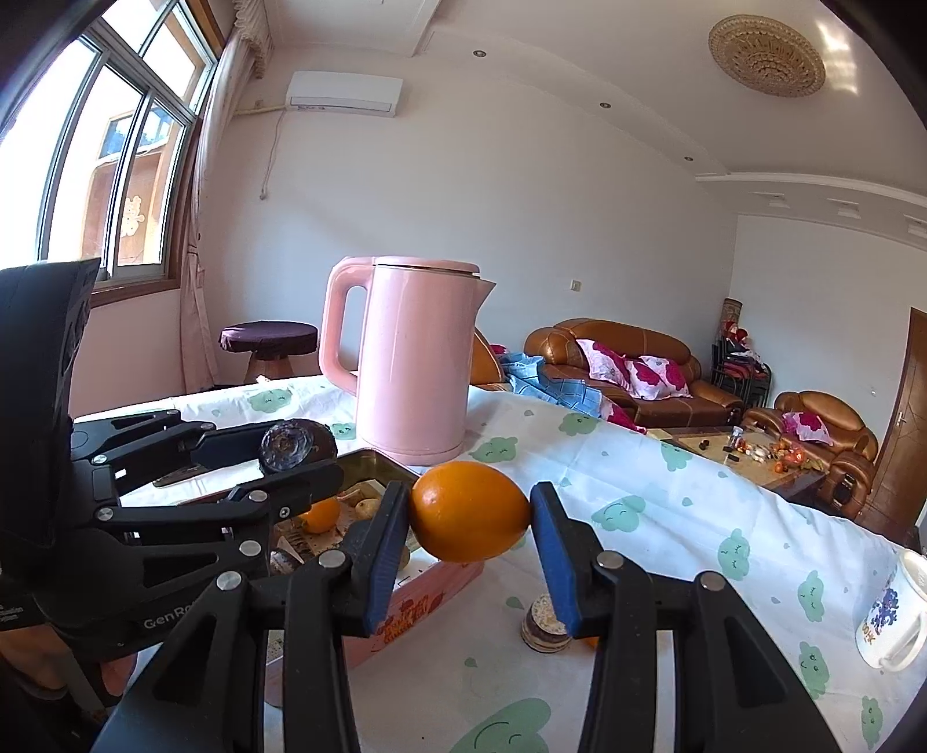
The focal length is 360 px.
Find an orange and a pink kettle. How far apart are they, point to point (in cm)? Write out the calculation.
Orange: pixel (468, 513), depth ≈ 10.4 cm
Pink kettle: pixel (410, 385), depth ≈ 38.1 cm
Difference in the image plane ≈ 7.9 cm
Depth difference = 38.1 - 10.4 = 27.7 cm
Distance = sqrt(difference in the image plane^2 + depth difference^2) = sqrt(7.9^2 + 27.7^2) = 28.8 cm
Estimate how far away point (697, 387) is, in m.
2.922
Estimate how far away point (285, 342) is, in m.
1.766
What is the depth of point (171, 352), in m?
1.566
